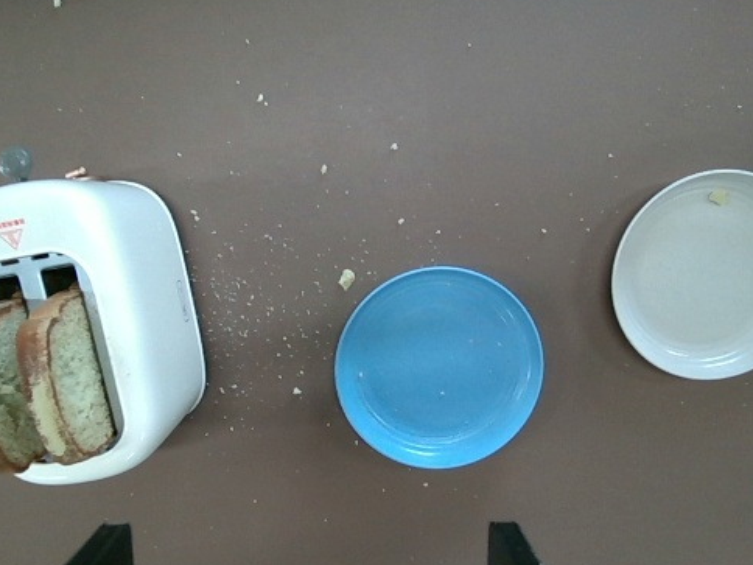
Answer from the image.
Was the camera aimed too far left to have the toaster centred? No.
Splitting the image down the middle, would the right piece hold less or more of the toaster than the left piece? Less.
